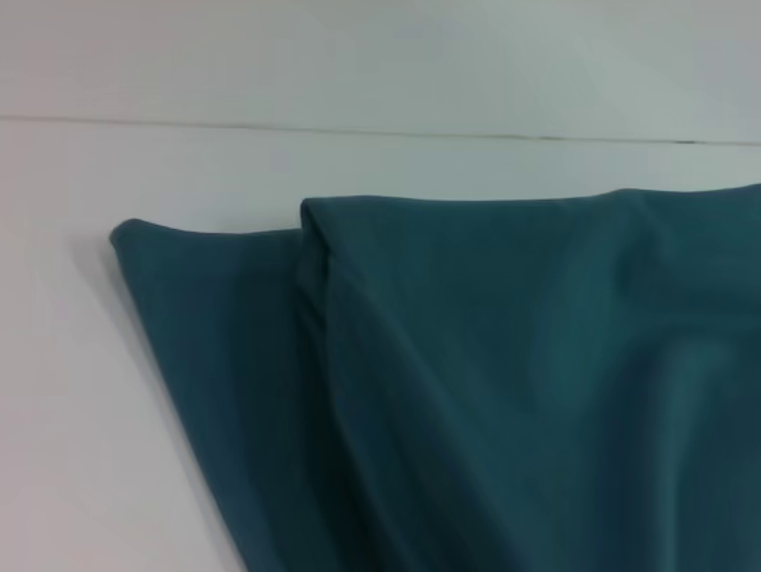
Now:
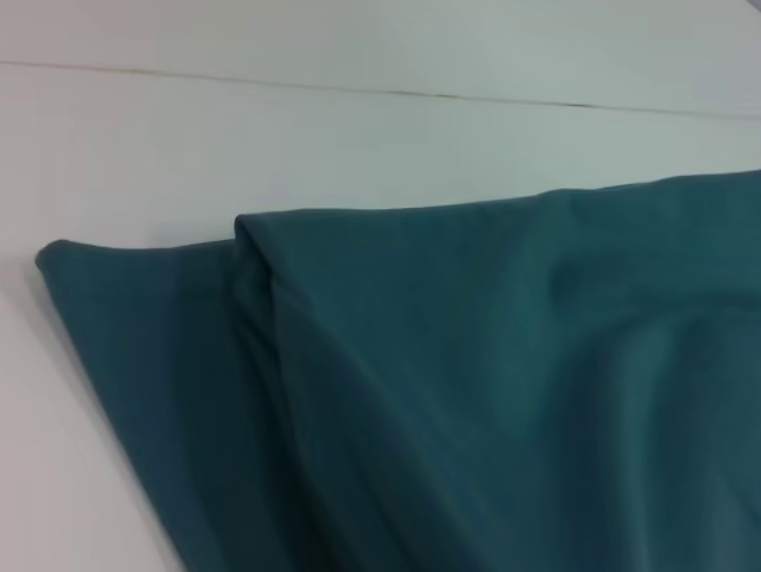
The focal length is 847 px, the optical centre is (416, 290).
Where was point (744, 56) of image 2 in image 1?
out of view
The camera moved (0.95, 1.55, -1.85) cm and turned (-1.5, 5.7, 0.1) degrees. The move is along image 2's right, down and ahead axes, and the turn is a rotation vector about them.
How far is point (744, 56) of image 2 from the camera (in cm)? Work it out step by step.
In image 1: out of view, so can't triangulate
Depth ≈ 79.9 cm
